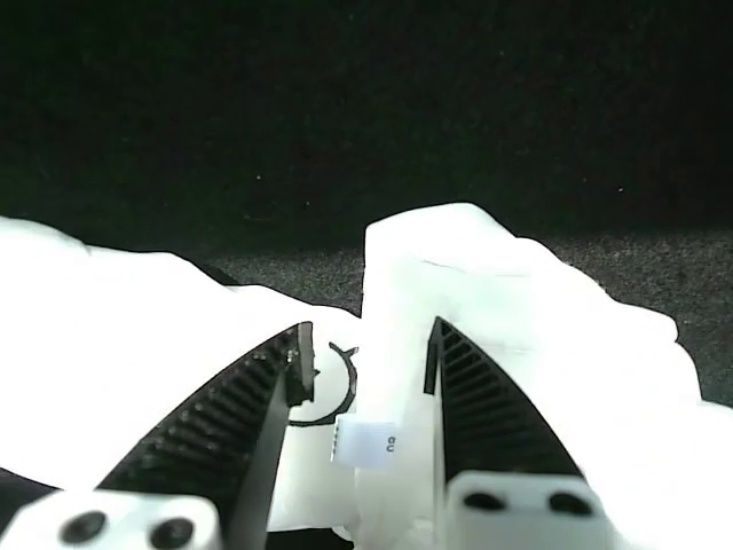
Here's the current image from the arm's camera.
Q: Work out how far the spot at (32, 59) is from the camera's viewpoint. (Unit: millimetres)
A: Looks like 140 millimetres.
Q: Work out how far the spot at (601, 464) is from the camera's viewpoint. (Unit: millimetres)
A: Looks like 166 millimetres.
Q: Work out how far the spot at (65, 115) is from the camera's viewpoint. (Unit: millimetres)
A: Looks like 145 millimetres.
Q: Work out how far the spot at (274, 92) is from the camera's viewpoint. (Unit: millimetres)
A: Looks like 143 millimetres.
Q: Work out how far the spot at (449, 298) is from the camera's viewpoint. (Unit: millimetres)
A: Looks like 146 millimetres.
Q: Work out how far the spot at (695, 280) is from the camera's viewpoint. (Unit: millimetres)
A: Looks like 158 millimetres.
